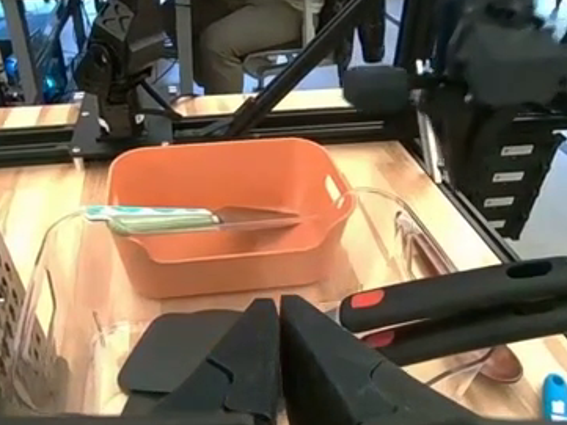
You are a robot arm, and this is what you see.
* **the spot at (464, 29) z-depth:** 14.6 inches
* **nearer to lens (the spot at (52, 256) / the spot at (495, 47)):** the spot at (495, 47)
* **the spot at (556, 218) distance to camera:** 80.5 inches
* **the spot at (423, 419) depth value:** 2.3 inches
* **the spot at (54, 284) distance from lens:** 17.2 inches
